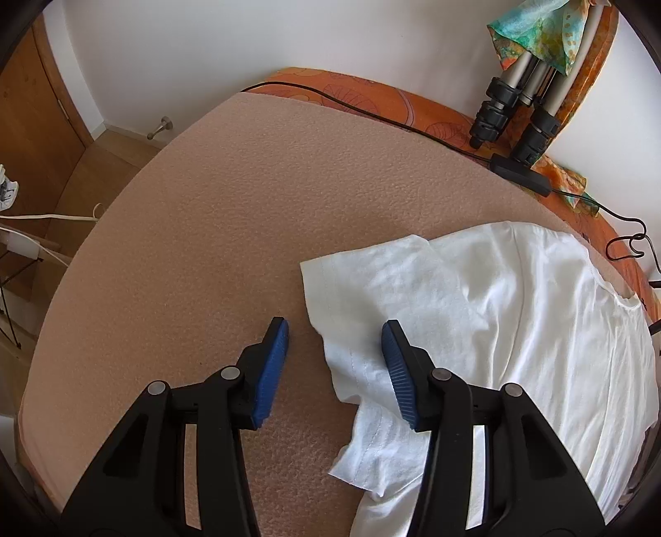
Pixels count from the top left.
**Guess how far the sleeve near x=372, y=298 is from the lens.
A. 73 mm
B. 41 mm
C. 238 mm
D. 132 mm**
D

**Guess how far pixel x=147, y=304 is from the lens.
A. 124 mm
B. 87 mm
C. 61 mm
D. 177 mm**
A

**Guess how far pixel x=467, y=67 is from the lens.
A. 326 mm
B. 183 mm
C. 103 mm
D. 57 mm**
B

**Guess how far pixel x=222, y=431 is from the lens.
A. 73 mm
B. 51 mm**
B

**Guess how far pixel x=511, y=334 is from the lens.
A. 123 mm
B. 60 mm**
A

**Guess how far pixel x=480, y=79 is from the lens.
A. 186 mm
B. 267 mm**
A

